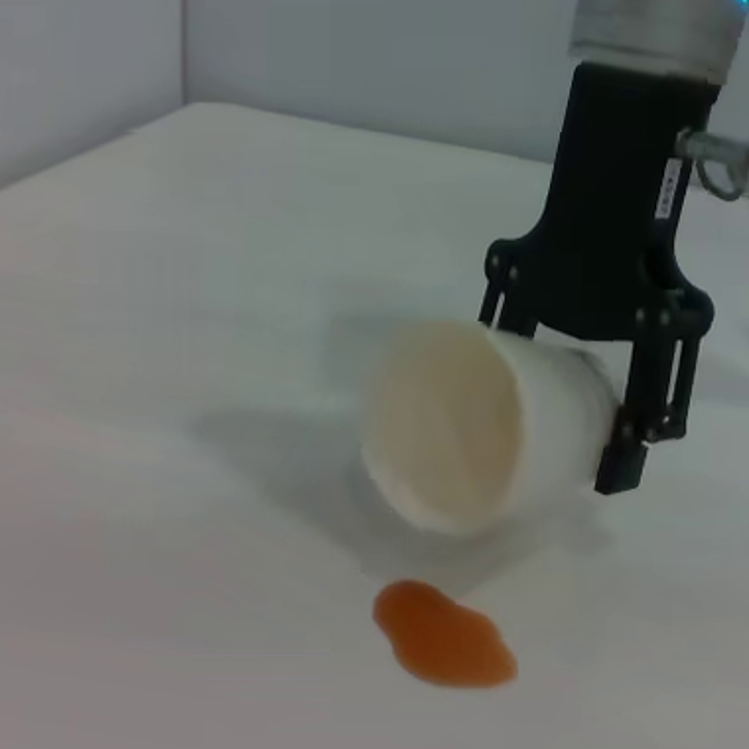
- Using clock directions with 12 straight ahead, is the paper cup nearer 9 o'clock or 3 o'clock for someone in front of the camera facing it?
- 9 o'clock.
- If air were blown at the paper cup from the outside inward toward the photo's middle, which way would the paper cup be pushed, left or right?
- Left.
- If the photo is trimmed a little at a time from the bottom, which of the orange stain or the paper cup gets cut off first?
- The orange stain.
